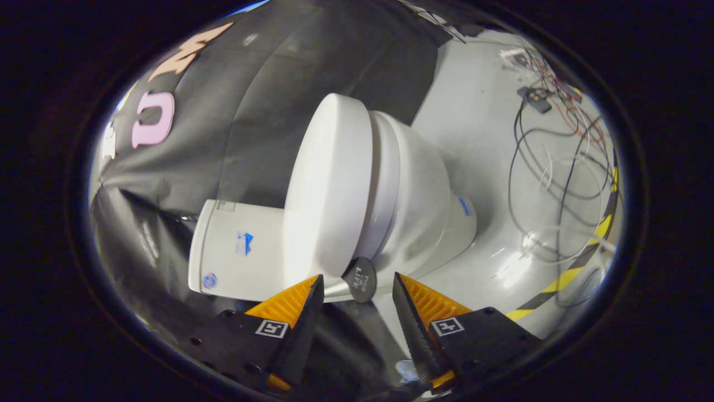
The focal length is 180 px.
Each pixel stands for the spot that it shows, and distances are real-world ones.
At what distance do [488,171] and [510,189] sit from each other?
90 millimetres

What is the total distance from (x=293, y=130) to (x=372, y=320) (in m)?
0.86

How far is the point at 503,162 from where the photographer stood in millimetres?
349

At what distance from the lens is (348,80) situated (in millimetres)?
480

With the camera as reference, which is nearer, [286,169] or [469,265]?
[469,265]

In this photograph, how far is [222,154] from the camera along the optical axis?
1.645 ft

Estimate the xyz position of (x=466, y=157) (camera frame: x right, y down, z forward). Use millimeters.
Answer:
(312, -173, 463)

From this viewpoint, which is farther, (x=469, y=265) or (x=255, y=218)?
(x=255, y=218)

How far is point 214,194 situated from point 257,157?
0.897 feet

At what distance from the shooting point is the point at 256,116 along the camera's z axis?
0.47m

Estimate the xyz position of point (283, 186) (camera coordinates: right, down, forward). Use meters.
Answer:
(-0.314, -0.099, 0.681)

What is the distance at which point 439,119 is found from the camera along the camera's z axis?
566 mm

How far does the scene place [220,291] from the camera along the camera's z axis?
29.3 centimetres

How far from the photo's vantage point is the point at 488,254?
0.35 meters

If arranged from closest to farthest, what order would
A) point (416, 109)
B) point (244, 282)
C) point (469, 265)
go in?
point (244, 282), point (469, 265), point (416, 109)

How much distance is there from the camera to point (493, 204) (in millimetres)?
368

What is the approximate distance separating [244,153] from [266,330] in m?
0.68
